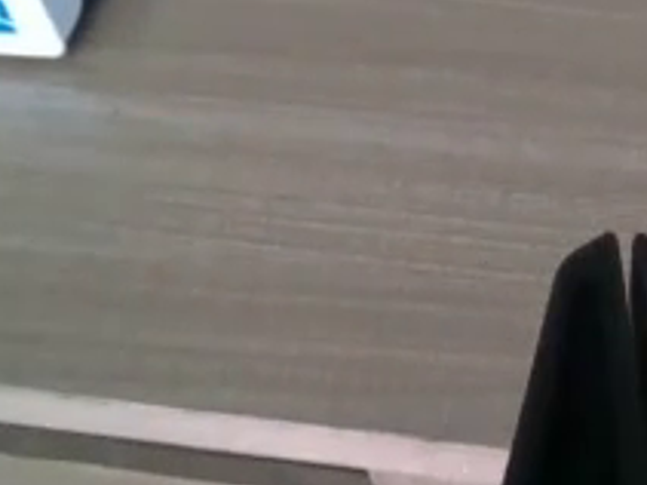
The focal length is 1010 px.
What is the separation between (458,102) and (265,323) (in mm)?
130

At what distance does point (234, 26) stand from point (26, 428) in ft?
0.64

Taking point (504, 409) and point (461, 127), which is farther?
point (461, 127)

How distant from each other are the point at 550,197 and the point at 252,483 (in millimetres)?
159

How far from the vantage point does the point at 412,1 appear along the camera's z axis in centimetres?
47.2

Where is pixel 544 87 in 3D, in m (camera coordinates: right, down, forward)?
(0.095, -0.067, 0.426)

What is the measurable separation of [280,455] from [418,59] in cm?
18.5

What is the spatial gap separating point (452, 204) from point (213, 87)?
0.406ft

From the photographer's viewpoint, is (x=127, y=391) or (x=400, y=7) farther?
(x=400, y=7)

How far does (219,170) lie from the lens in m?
0.42

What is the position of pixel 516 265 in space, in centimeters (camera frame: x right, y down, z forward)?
(7.2, 0.8, 37.1)

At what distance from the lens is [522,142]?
1.338ft

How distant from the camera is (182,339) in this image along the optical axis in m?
0.38

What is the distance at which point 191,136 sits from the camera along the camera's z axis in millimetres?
438

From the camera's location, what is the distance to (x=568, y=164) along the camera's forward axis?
0.40 m

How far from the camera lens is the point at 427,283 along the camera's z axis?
37.3 centimetres

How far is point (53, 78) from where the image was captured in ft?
1.55

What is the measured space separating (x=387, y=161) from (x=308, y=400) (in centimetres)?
11.1

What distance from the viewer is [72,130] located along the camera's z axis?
450mm

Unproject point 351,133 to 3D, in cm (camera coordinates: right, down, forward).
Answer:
(1.3, -4.5, 42.5)
